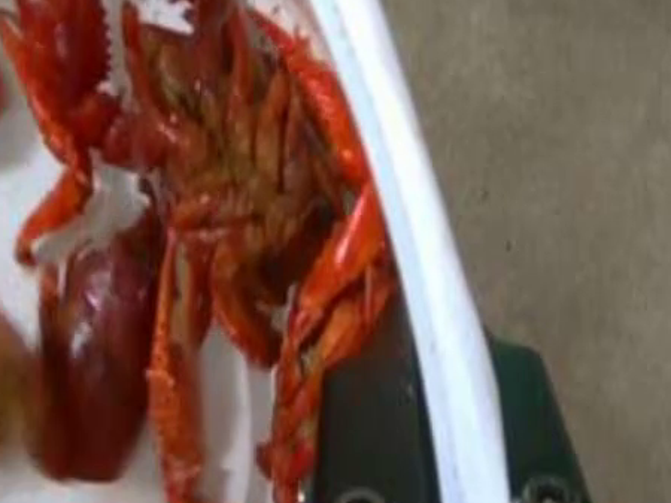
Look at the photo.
How far away from the viewer does point column 609, row 317 sit? No need to be exact. Spell it out.
Answer: Twenty-eight inches.
Estimate the distance from the camera to point column 570, row 341. No need to be exact. Spell it out.
Answer: Twenty-nine inches.
Are the camera and point column 646, row 199 more than 40 inches apart? True or false?
Answer: False.
Is point column 667, row 123 less than 21 inches from the camera? True or false?
Answer: False.
